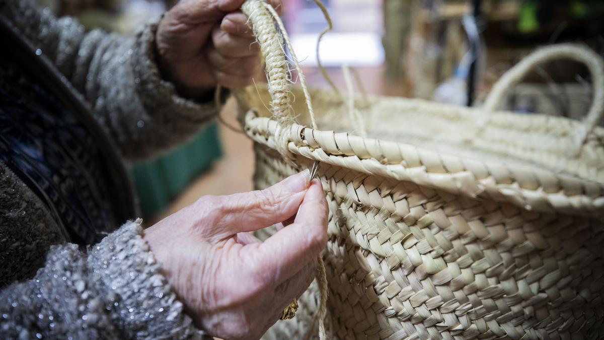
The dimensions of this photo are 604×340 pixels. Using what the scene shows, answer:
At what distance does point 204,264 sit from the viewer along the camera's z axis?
0.90 feet

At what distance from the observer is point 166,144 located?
25.1 inches

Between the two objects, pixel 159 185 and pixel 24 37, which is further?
pixel 159 185

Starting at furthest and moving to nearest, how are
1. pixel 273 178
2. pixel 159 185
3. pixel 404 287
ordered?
pixel 159 185 → pixel 273 178 → pixel 404 287

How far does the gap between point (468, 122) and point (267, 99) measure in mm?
450

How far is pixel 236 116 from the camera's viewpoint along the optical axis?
0.51 metres

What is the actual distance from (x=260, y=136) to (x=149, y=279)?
198 millimetres

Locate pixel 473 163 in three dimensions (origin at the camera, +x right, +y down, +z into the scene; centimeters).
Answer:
(12, 0, 25)

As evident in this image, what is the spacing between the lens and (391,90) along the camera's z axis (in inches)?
84.7

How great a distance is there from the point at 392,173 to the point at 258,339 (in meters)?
0.19

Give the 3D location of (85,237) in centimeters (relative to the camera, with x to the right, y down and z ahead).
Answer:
(-27, 8, 43)

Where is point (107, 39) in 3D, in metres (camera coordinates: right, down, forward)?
(-0.35, -0.24, 0.64)

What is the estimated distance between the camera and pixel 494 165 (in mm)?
246

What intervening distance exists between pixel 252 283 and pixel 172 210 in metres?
1.25

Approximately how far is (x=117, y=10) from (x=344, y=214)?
1.71 metres

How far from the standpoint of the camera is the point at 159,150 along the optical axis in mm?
659

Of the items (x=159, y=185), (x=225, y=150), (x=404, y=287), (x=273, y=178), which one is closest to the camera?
(x=404, y=287)

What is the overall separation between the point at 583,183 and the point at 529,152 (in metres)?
0.51

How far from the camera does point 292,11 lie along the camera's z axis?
12.0 feet

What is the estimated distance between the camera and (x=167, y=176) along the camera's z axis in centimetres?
149

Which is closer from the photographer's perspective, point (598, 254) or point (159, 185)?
point (598, 254)

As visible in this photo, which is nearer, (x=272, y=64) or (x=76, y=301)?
(x=76, y=301)

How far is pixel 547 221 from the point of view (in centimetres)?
26
